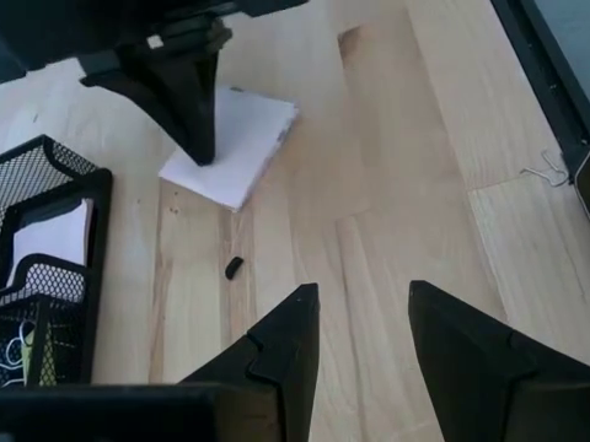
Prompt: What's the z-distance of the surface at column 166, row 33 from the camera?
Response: Approximately 20.6 centimetres.

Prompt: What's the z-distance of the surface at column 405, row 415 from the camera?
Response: Approximately 16.0 centimetres.

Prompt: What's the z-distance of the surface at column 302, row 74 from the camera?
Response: Approximately 26.0 centimetres.

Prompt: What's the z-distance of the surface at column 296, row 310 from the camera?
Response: Approximately 8.7 centimetres.

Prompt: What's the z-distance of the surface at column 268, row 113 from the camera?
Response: Approximately 25.7 centimetres.

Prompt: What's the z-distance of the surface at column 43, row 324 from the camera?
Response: Approximately 22.5 centimetres.

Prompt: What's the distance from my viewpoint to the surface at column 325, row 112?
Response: Approximately 23.9 centimetres.

